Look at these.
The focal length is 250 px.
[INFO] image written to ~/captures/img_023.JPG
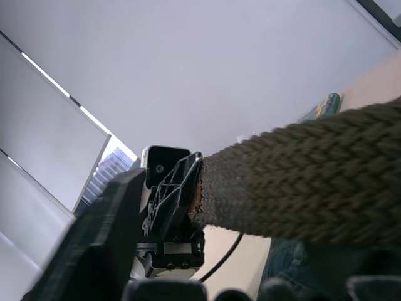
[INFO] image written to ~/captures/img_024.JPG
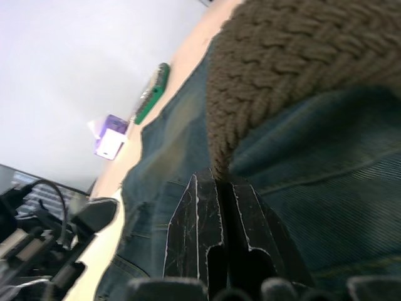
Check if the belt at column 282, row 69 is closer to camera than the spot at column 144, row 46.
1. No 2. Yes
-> 2
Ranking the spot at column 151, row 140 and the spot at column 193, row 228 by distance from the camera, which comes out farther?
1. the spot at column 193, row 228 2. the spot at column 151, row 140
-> 2
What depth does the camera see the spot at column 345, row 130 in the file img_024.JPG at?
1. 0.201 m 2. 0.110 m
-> 2
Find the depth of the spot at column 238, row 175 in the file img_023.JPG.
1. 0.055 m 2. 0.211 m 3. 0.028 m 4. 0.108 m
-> 4
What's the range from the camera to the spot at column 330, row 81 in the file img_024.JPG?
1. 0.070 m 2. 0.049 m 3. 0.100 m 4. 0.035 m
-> 1
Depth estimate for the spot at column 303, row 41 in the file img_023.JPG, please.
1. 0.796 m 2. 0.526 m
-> 1
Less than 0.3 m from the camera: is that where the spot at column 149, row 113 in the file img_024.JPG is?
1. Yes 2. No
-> 2
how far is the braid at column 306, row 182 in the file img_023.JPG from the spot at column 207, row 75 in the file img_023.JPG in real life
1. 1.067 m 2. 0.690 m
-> 1
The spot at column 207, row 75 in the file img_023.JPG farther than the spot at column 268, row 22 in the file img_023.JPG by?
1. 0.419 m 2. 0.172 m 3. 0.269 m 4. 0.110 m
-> 3
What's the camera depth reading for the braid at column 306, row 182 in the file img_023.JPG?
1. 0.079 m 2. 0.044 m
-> 1
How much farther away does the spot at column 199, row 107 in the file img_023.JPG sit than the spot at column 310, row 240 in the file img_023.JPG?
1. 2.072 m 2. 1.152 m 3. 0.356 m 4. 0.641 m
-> 2
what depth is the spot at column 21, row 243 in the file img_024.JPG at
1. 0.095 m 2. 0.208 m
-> 2
